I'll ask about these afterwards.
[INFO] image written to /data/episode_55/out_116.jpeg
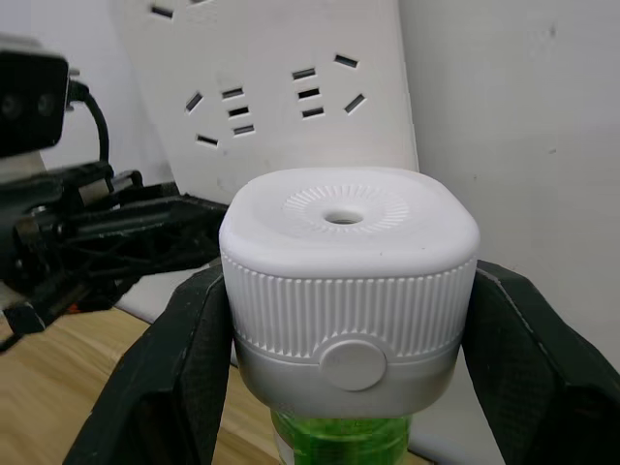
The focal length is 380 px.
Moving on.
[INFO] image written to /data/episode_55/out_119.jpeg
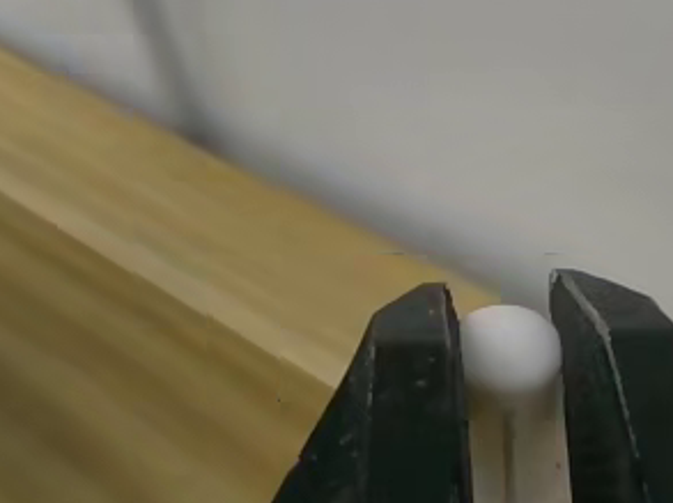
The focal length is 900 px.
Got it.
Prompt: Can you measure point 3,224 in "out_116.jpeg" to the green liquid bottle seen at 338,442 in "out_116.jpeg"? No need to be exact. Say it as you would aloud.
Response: Twelve centimetres.

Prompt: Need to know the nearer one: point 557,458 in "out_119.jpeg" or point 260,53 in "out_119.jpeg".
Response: Point 557,458 in "out_119.jpeg".

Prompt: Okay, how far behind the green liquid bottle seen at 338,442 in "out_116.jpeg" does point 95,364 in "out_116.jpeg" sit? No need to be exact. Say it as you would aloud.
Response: Thirty-two centimetres.

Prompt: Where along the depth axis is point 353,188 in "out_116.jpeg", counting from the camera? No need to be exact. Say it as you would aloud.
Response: Ten centimetres.

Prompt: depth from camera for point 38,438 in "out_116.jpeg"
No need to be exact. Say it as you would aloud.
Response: Thirty-five centimetres.

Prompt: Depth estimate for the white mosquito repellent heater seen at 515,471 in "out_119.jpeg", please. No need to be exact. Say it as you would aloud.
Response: Nine centimetres.

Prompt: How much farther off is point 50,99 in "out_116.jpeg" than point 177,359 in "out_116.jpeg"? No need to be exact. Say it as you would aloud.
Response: Eight centimetres.

